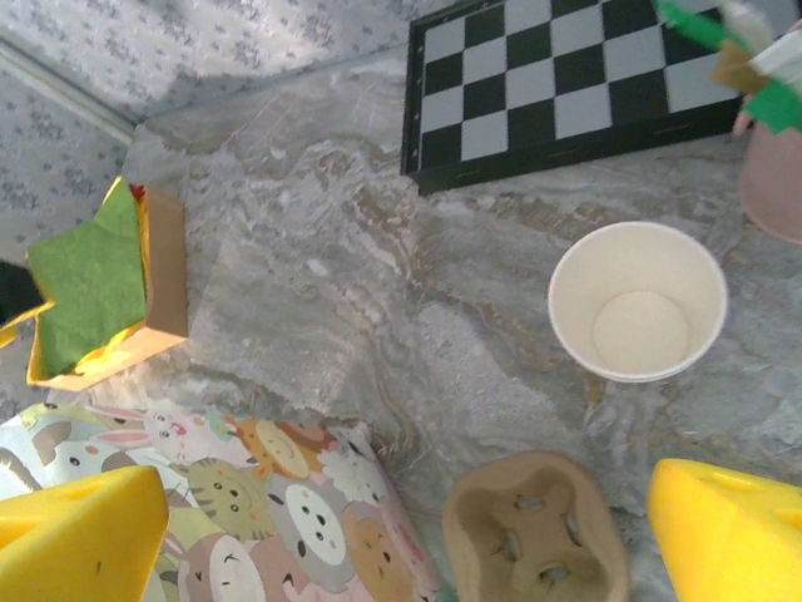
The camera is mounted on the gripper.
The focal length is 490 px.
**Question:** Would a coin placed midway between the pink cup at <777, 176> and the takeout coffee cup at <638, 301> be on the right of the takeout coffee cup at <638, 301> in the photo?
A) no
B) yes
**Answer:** B) yes

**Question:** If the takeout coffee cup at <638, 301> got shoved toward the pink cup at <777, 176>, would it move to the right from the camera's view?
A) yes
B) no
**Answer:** A) yes

